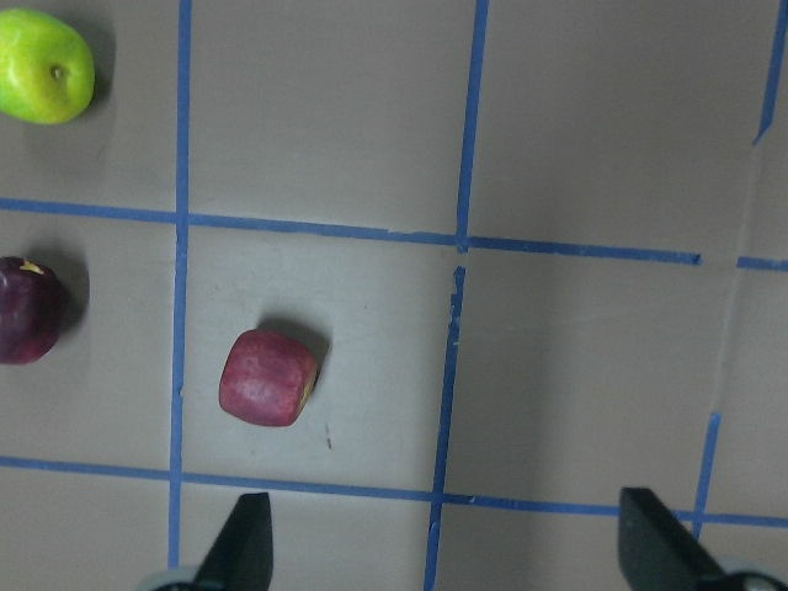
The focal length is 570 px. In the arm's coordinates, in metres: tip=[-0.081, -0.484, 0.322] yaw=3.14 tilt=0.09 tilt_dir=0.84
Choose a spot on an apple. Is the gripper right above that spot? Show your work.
Apple: at (269, 374)
Going straight down, the gripper lands at: (436, 295)
Error right in the image ≈ -0.130 m
Error up in the image ≈ -0.048 m
Image right, in the arm's axes = (cos(yaw), sin(yaw)) = (cos(3.14), sin(3.14)) = (-1.000, 0.002)
Image up, in the arm's axes = (-sin(yaw), cos(yaw)) = (-0.002, -1.000)
Move = error right × image right + error up × image up = -0.130 × (-1.000, 0.002) + (-0.048) × (-0.002, -1.000) = (0.130, 0.048) m
Goal = tip + move = (-0.081, -0.484) + (0.130, 0.048) = (0.049, -0.436) m
Length of the move = √(0.130² + 0.048²) = 0.139 m
Lined up (within 0.02 m)? 0.139 ≥ 0.02, so no
